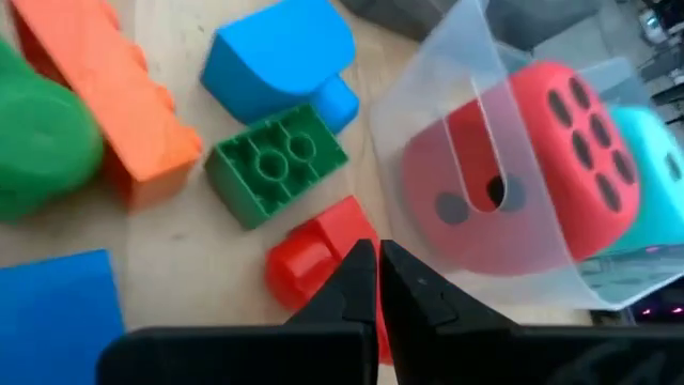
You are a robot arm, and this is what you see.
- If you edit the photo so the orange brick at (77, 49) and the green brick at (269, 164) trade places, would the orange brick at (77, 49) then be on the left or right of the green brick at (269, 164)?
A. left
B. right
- B.
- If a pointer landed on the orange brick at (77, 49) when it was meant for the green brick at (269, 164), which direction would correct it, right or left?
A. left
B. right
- B.
